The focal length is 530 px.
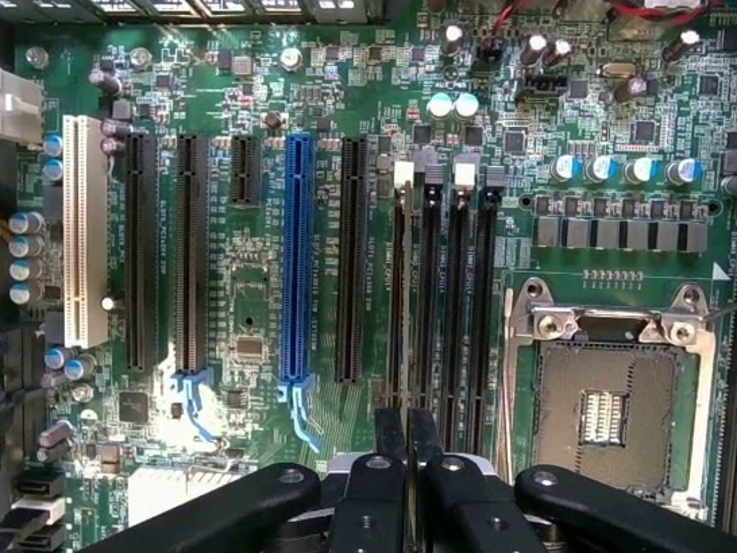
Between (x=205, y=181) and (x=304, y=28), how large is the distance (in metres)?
0.067

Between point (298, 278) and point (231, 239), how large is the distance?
3.3 centimetres

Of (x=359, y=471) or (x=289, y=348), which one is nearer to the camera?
(x=359, y=471)

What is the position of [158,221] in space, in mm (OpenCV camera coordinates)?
(-80, -21, 202)

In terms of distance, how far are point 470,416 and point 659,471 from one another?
0.073 meters

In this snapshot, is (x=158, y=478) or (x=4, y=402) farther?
(x=158, y=478)

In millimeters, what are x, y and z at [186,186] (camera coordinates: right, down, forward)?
(-66, -33, 192)

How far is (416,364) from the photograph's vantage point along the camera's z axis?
0.652 ft

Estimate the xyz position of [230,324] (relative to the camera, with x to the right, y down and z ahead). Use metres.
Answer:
(-0.054, 0.019, 0.205)

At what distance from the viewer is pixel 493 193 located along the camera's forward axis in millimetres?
179

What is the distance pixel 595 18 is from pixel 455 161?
0.224ft

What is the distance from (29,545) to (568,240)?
0.789ft

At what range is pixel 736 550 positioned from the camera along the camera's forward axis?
0.261 ft

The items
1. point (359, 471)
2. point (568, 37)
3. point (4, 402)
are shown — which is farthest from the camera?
point (568, 37)

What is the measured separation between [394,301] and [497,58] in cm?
9.0

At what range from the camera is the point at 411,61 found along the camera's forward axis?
0.192m

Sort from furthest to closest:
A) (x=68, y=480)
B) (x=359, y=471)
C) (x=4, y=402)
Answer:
(x=68, y=480), (x=4, y=402), (x=359, y=471)

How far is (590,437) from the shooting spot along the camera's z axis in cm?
19.8

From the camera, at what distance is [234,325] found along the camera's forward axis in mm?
205

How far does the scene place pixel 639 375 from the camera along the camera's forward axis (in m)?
0.195

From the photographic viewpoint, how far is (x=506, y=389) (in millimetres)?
194

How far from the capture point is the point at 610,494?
0.098m
